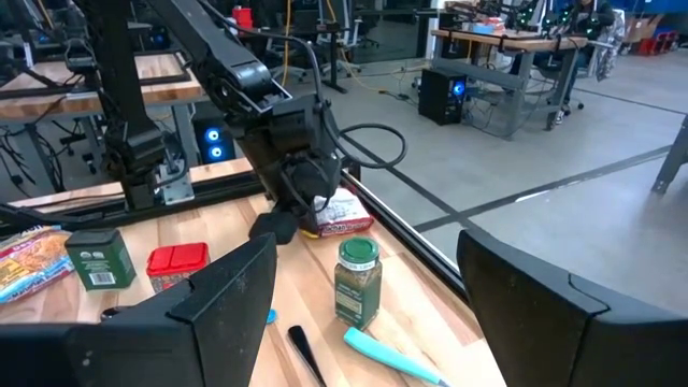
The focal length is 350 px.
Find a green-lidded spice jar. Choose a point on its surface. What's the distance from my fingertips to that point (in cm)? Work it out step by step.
Where the fingertips would meet: at (376, 251), depth ≈ 10.9 cm
Green-lidded spice jar: at (359, 267), depth ≈ 37.2 cm
Forward = object depth − fingertip depth = 37.2 − 10.9 = 26.3 cm
Right of the fingertips ≈ 0.8 cm
Down from the fingertips ≈ 6.1 cm
Total distance = √(forward² + right² + down²) = √(26.3² + 0.8² + 6.1²) = 27.0 cm
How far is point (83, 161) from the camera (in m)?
2.708
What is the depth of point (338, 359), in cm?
38.6
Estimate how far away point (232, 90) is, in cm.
40.8
